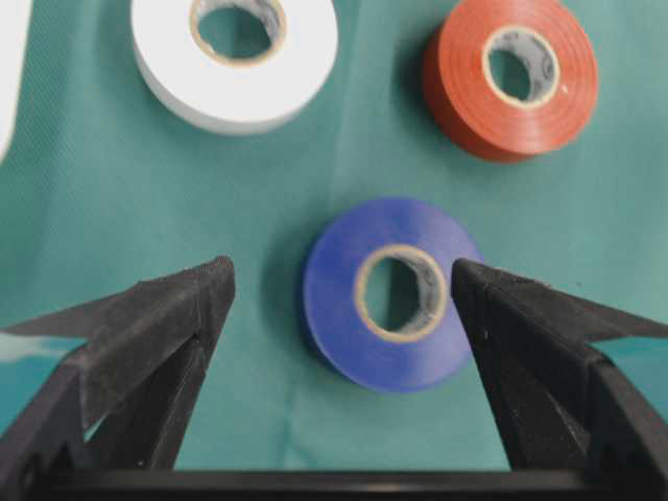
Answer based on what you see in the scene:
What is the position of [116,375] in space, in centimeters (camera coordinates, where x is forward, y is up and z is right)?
(10.4, -2.0, -3.2)

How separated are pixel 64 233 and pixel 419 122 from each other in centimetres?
14.8

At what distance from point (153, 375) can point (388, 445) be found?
0.471ft

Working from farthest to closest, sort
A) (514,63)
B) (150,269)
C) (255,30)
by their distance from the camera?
(514,63) > (255,30) > (150,269)

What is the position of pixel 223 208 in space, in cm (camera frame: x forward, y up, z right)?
(25.3, 1.4, -3.8)

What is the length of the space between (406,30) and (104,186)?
0.465ft

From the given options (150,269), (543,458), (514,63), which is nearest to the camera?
(543,458)

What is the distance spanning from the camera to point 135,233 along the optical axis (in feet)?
0.797

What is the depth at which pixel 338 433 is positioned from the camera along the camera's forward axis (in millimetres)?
253

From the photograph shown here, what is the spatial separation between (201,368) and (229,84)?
4.99 inches

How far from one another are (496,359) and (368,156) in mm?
146

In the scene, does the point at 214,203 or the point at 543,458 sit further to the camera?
the point at 214,203

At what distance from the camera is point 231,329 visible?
0.248 meters

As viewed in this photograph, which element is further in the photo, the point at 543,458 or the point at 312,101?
the point at 312,101

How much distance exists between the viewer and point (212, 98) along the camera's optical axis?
23.9 cm

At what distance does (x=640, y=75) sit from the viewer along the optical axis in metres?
0.316

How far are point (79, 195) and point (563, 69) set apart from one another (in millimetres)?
201

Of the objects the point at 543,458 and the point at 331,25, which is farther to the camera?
the point at 331,25

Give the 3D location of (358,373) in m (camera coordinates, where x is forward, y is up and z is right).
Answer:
(0.239, -0.046, 0.013)

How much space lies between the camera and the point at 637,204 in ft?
1.001

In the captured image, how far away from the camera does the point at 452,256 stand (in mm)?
255

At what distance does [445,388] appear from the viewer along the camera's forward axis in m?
0.267

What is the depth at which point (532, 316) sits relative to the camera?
0.115 meters
